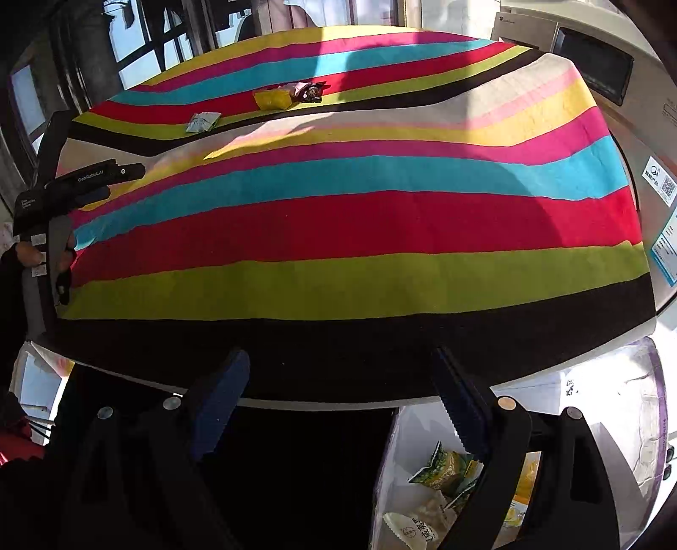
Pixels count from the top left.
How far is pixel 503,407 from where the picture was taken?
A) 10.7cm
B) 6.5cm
B
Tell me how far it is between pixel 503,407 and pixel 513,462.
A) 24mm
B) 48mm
A
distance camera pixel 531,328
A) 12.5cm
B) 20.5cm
A
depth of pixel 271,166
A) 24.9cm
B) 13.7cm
A
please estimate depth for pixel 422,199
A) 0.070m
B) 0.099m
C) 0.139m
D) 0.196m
D
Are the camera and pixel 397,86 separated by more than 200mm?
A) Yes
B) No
A
